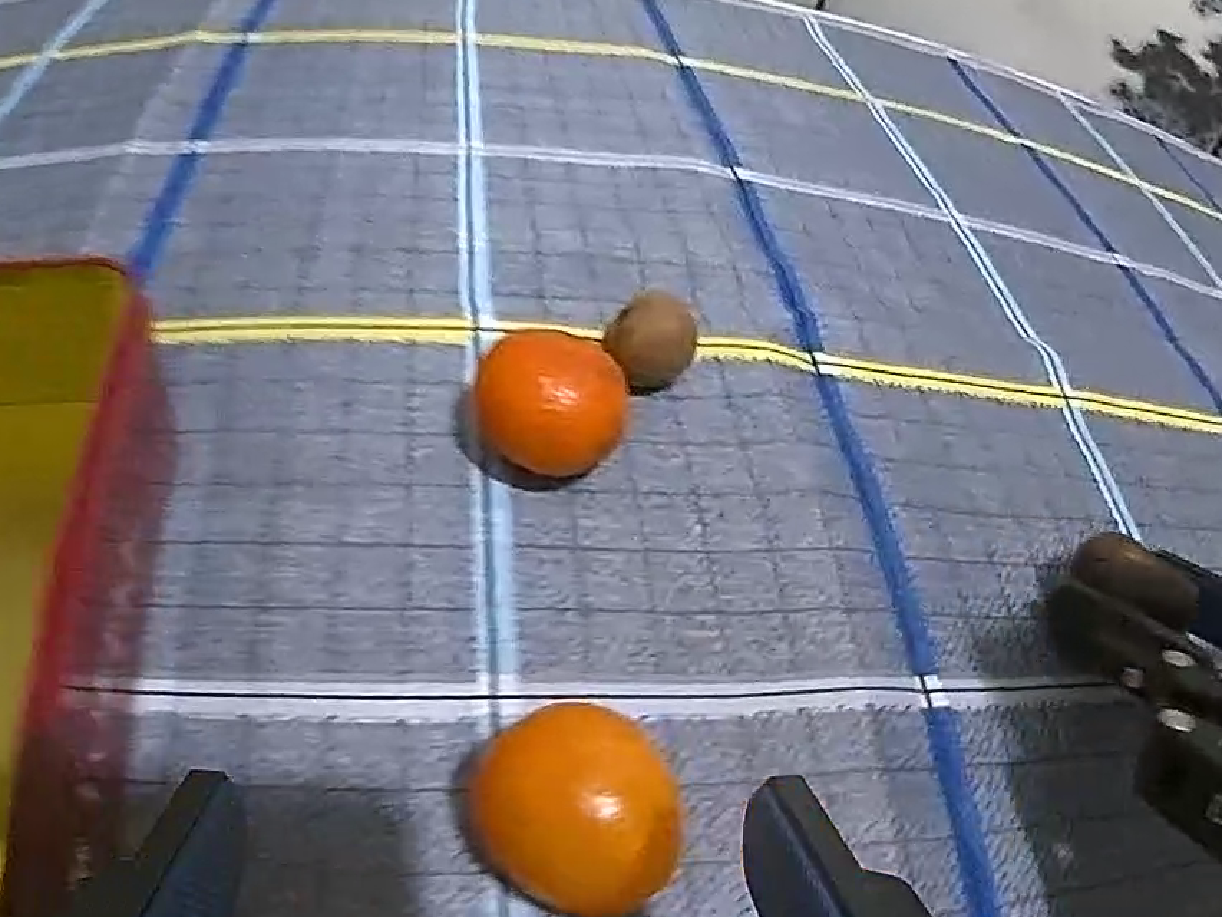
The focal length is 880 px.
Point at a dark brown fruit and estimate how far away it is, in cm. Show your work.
Location: (650, 335)
Opposite edges: (630, 301), (679, 375)
Apparent size = √((679 - 630)² + (375 - 301)²) = 89 px
True size ≈ 2.3 cm
Distance = focal length × true size / apparent size = 880 × 2.3 / 89 = 22.7 cm
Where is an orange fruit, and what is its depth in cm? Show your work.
Location: (571, 795)
Opposite edges: (493, 865), (664, 762)
Apparent size = √((664 - 493)² + (865 - 762)²) = 200 px
True size ≈ 3.4 cm
Distance = focal length × true size / apparent size = 880 × 3.4 / 200 = 15.0 cm
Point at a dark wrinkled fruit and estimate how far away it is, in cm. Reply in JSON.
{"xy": [1113, 561], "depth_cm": 18.4}
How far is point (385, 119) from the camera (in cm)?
30.8
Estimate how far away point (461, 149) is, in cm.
29.8
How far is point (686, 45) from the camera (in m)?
0.38
